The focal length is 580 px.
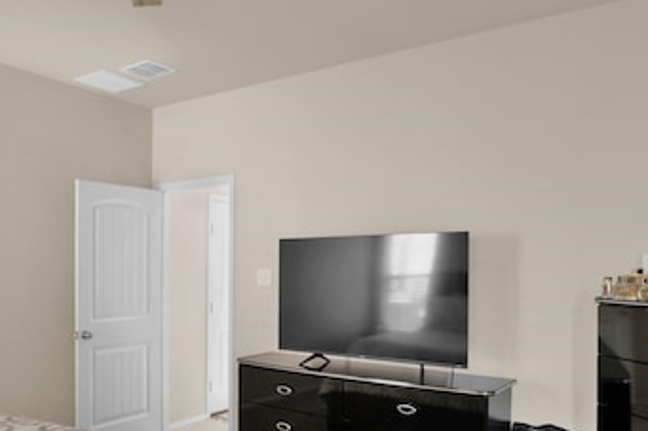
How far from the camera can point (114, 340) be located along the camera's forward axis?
14.1 ft

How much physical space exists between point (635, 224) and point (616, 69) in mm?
783

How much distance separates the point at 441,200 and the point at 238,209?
1595 mm

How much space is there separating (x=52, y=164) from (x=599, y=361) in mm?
3745

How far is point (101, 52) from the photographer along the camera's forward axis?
3.69 m

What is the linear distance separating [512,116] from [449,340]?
1.28 metres

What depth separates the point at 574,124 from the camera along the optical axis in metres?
3.10

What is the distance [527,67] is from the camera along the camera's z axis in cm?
326

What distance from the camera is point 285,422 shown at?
131 inches

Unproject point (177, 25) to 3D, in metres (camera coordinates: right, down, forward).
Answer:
(-0.81, -1.03, 3.29)

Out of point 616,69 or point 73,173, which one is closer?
point 616,69

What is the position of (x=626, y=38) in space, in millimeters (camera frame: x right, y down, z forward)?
(1479, -850, 3002)

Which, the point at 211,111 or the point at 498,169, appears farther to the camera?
the point at 211,111

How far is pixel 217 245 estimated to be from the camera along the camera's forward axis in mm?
5512

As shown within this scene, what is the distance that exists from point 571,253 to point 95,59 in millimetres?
3095

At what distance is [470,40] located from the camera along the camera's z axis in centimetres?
345

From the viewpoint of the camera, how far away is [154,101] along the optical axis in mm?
4758

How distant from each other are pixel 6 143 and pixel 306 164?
2.05 meters

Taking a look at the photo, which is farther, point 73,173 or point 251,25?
point 73,173

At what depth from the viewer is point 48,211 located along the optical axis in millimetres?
4171

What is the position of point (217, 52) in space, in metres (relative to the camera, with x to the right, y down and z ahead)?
(-0.66, -0.99, 3.68)

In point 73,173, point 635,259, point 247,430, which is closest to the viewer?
point 635,259

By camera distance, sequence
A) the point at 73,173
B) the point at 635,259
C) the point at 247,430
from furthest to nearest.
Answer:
1. the point at 73,173
2. the point at 247,430
3. the point at 635,259
